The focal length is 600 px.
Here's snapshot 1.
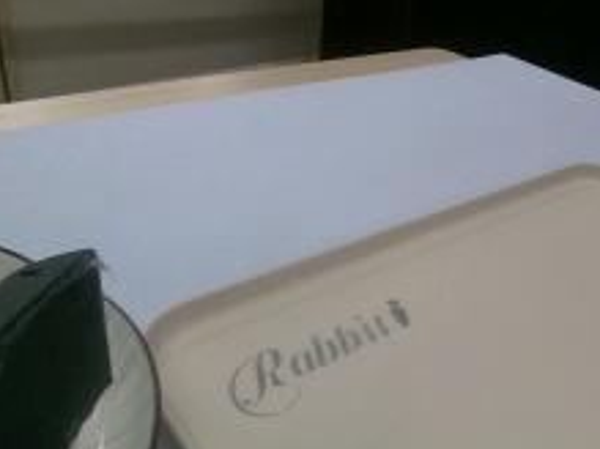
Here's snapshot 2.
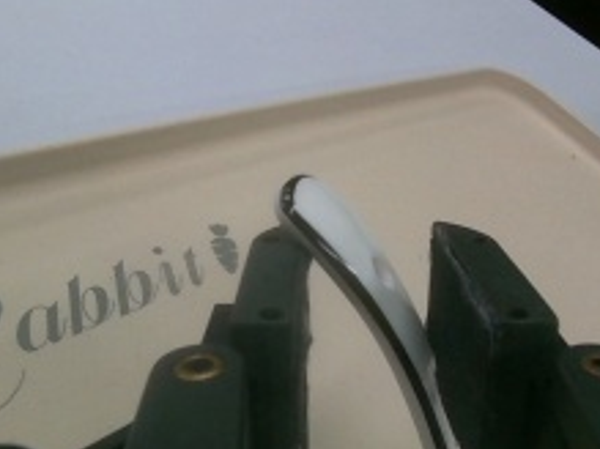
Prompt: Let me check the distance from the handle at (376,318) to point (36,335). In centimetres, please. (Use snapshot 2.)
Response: 9.3cm

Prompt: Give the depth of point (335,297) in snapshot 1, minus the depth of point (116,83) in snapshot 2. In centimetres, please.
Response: 6.3cm

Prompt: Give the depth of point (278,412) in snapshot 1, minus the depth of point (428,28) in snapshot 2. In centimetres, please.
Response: -15.8cm

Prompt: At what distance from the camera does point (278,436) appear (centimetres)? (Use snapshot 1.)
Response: 22.3cm

